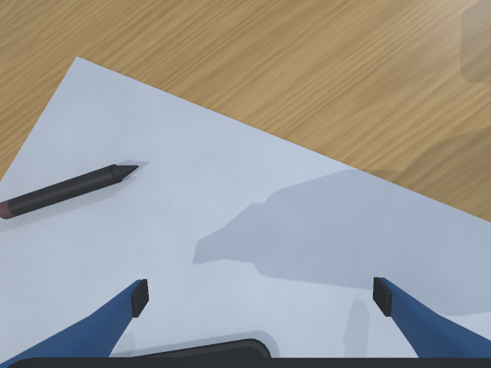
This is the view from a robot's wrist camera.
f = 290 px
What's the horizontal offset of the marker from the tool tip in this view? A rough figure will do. Left: 0.13 m
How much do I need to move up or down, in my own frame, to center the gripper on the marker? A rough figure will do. Up: 0.04 m
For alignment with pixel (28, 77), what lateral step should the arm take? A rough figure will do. Left: 0.19 m
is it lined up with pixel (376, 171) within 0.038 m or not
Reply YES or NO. NO
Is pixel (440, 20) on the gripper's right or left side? Right
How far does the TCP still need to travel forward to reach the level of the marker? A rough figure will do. Around 0.05 m
